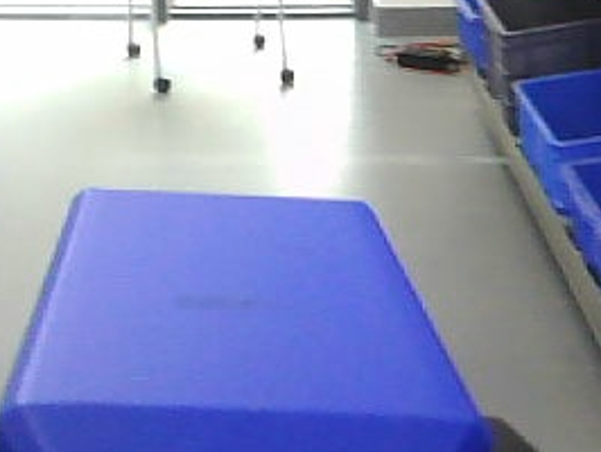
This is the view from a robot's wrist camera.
Q1. Is the blue block at x=240, y=326 nearer than 0.3 m to the camera or not? Write 1 for yes and 0 for no.
A1. 1

Q2. What distance separates point x=568, y=190 from the camera in m? Round it.
A2. roughly 2.0 m

Q3. Which is further into the scene, point x=193, y=333 or point x=575, y=322?
A3. point x=575, y=322

Q4. Estimate depth: point x=498, y=340. In m, please. Round it.
A4. roughly 2.2 m

